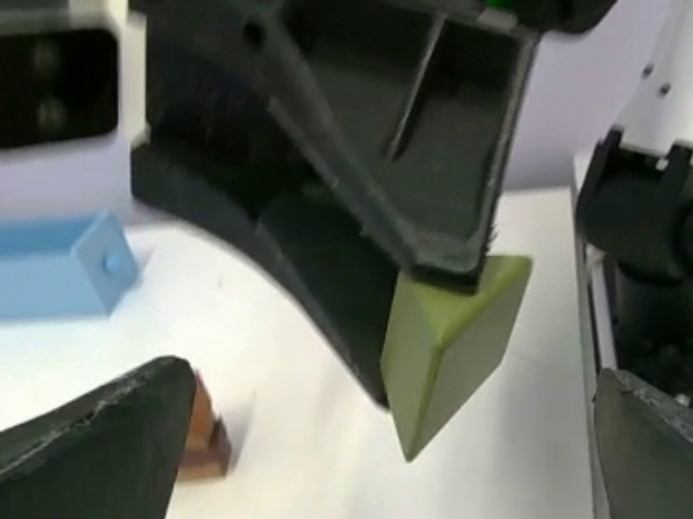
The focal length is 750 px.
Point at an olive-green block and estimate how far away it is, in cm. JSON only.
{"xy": [445, 340], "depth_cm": 12.8}
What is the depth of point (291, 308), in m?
0.661
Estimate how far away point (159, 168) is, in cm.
21.2
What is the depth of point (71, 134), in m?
0.224
